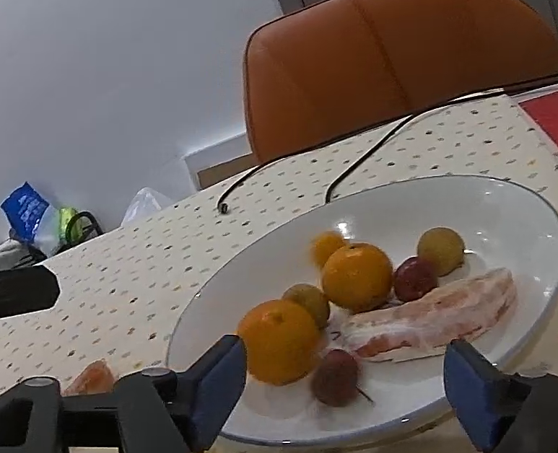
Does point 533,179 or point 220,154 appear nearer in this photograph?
point 533,179

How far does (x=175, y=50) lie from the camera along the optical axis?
178.3 cm

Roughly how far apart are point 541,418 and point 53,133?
2157mm

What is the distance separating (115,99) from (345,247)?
177.9 cm

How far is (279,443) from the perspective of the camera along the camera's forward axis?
7.27 inches

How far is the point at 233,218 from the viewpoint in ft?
1.732

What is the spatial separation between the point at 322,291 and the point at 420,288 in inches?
2.20

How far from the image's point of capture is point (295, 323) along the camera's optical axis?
264 mm

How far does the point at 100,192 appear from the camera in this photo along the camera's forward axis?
2.059 meters

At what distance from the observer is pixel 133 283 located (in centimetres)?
49.0

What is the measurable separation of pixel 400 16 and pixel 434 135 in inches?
12.75

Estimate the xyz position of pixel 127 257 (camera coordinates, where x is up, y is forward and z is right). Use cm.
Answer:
(-3.3, 56.4, -16.3)

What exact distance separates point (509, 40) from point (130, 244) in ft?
1.904

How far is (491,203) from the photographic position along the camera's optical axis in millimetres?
283

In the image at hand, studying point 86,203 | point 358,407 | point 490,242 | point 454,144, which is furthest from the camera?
point 86,203

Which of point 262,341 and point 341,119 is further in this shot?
point 341,119

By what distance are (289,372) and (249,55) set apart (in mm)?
551

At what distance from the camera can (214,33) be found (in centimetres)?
174.4

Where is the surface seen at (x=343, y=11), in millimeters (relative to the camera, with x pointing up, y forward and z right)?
(320, 753, 91)

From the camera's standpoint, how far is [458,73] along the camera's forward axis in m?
0.728

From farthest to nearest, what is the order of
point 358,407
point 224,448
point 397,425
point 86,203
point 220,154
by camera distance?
point 86,203 > point 220,154 > point 224,448 > point 358,407 > point 397,425

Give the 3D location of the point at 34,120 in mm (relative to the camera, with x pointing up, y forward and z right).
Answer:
(413, 1961, -981)
